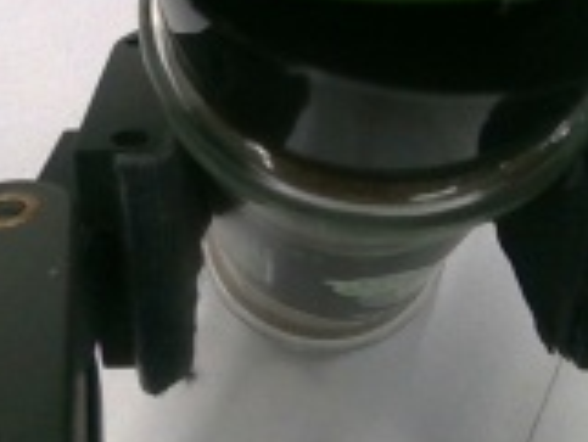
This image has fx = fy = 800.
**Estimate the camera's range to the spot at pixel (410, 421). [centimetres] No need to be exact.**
Looks like 13 cm.

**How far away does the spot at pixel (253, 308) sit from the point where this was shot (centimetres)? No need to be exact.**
Looks like 12 cm.

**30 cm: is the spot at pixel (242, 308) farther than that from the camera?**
No.

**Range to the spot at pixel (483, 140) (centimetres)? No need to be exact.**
Close to 6 cm.

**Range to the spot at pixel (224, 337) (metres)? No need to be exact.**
Looks like 0.14 m.

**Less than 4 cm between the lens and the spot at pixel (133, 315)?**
No.

